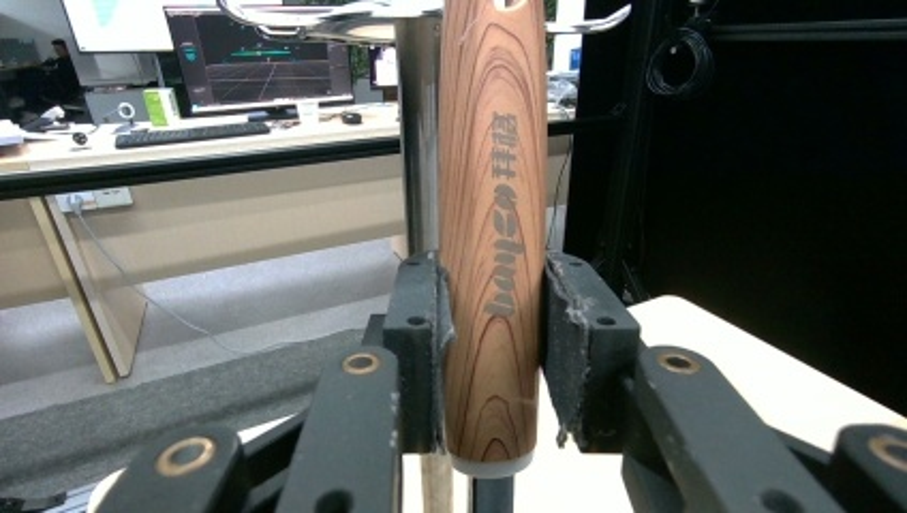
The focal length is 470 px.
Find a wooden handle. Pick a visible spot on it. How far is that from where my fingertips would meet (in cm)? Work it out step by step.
Where the fingertips would meet: at (493, 287), depth ≈ 11.4 cm
Wooden handle: at (493, 135), depth ≈ 9.5 cm
Forward = object depth - fingertip depth = 9.5 - 11.4 = -1.9 cm
Right of the fingertips ≈ -0.2 cm
Down from the fingertips ≈ -3.2 cm
Straight-line distance = sqrt(forward^2 + right^2 + down^2) = sqrt((-1.9)^2 + (-0.2)^2 + (-3.2)^2) = 3.7 cm
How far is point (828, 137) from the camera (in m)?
1.078
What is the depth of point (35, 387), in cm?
140.7
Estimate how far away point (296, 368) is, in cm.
152.3
